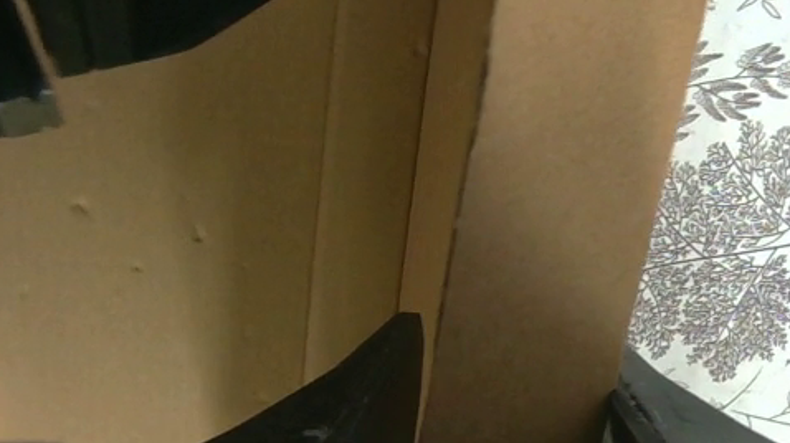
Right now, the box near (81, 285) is 12.1 centimetres from the gripper tips.
